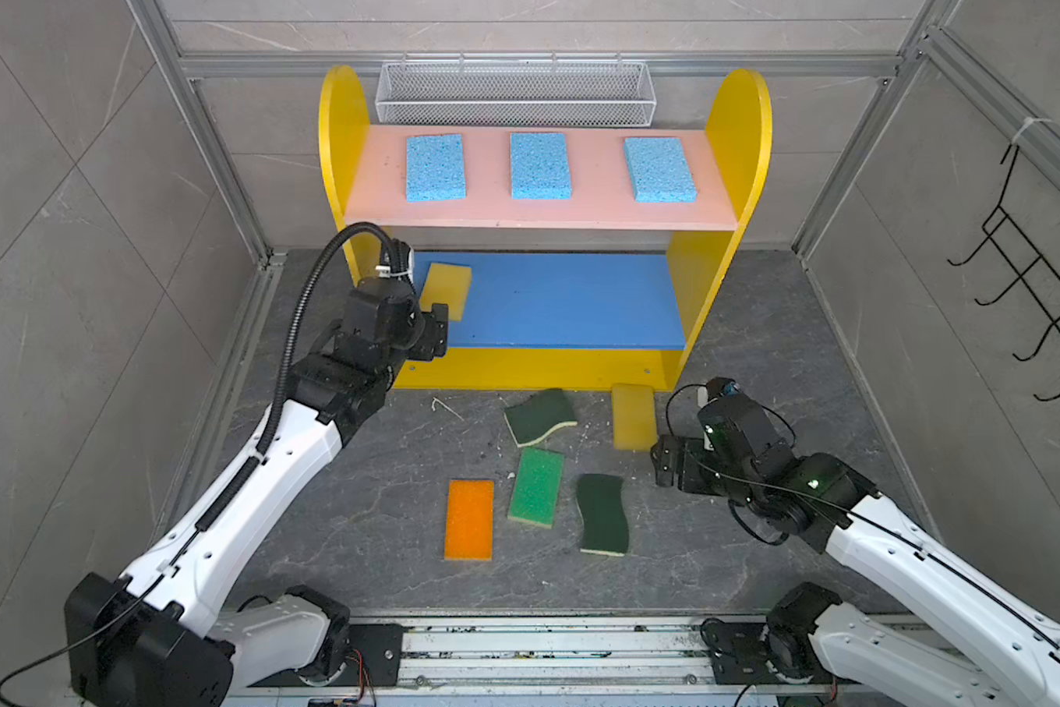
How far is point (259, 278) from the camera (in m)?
1.250
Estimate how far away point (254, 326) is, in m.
1.134
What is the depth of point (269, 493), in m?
0.457
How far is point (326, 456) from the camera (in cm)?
51.4
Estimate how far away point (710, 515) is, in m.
0.875
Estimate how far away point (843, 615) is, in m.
0.633
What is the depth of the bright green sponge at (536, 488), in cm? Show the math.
Edge pixels: (529, 524), (544, 451)
Actual size ≈ 11.2 cm
Size in pixels = √((544 - 529)² + (524 - 451)²) = 75 px
Focal length ≈ 570 px
Distance = focal length × actual size / size in pixels = 570 × 11.2 / 75 = 85.1 cm
